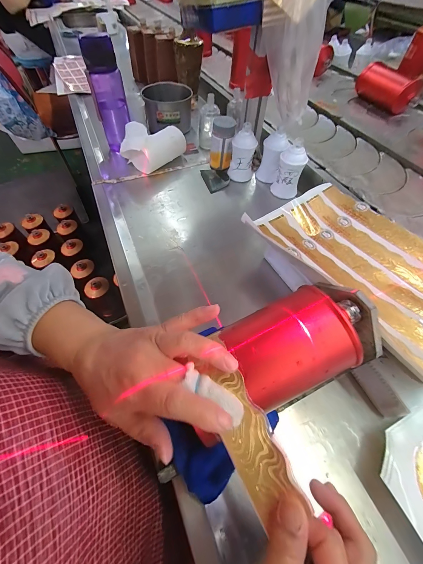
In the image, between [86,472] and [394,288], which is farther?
[394,288]

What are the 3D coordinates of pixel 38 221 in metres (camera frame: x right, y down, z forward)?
(-0.766, -0.275, 1.019)

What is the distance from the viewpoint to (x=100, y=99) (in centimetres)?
54.9

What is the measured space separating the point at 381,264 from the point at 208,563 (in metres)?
0.445

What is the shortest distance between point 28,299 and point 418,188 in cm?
72.5

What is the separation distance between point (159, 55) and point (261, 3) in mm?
611

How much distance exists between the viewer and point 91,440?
241 mm

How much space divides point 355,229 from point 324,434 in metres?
0.319

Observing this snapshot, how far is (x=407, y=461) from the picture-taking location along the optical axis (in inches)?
10.92

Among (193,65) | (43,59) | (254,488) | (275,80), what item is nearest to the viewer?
(254,488)

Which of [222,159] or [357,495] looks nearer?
[357,495]

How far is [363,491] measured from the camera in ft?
0.930

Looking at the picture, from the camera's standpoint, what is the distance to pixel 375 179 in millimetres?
550

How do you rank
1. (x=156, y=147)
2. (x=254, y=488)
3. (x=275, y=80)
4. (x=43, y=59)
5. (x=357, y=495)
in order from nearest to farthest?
(x=254, y=488)
(x=357, y=495)
(x=275, y=80)
(x=156, y=147)
(x=43, y=59)

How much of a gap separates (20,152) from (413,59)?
2.325 m

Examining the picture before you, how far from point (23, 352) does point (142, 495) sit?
0.197 m

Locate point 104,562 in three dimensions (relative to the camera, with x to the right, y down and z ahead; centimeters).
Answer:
(-9.3, 23.9, 22.7)

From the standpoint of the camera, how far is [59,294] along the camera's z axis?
26.2 cm

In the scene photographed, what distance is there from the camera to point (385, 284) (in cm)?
37.2

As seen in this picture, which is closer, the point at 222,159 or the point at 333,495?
the point at 333,495

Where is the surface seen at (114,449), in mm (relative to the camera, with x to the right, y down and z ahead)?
(-102, 170, 262)

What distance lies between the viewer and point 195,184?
1.876 ft

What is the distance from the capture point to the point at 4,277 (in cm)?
25.1
